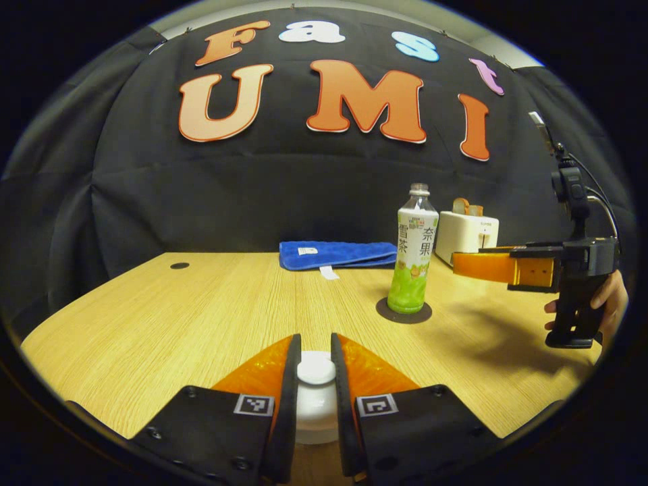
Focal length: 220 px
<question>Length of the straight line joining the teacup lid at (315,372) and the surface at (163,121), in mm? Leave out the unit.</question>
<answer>835</answer>
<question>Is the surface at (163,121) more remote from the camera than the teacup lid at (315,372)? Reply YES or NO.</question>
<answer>YES.</answer>
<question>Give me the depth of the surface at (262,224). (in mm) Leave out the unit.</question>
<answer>636</answer>
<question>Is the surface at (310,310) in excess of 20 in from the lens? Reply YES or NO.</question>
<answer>NO.</answer>
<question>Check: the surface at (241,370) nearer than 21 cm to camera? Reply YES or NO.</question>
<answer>YES.</answer>
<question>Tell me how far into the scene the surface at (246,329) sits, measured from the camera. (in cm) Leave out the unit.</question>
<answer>28.0</answer>
